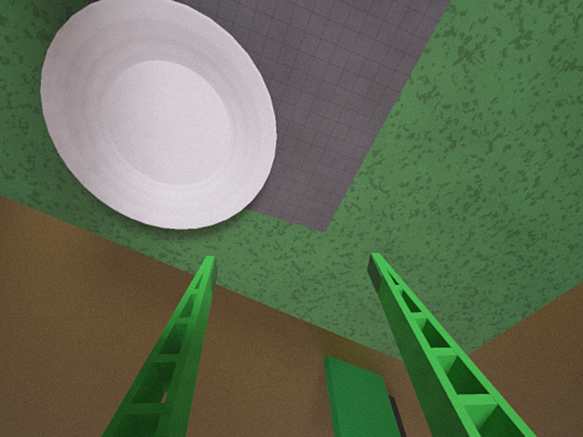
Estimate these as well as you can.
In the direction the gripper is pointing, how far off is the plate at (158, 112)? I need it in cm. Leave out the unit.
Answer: 21.6
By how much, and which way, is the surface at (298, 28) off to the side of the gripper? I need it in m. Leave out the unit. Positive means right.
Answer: +0.018
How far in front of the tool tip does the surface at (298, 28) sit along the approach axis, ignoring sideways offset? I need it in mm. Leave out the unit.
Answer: 216
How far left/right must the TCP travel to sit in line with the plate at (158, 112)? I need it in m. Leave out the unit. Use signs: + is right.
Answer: -0.122
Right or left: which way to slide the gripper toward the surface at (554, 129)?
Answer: right
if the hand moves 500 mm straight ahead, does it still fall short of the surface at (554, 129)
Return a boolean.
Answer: False
